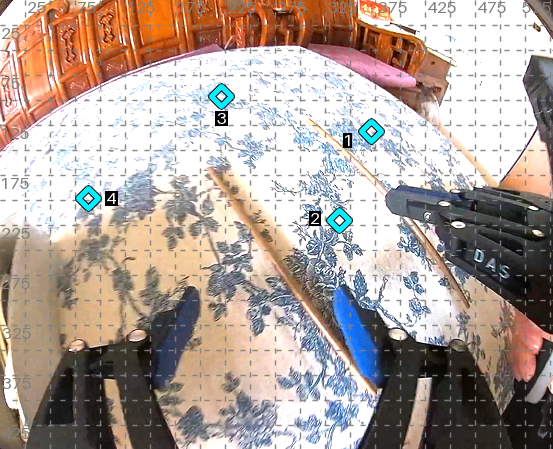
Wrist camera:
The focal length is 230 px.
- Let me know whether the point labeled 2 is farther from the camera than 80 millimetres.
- Yes.
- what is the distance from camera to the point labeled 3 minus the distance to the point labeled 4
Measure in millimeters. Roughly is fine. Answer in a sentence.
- Depth difference is 111 millimetres.
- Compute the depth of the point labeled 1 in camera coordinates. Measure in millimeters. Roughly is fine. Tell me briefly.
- About 252 millimetres.
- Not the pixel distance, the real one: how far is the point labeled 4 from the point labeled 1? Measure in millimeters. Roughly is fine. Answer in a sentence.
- It's about 329 millimetres.
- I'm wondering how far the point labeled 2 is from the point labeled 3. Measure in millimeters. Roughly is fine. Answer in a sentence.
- I get 243 millimetres.
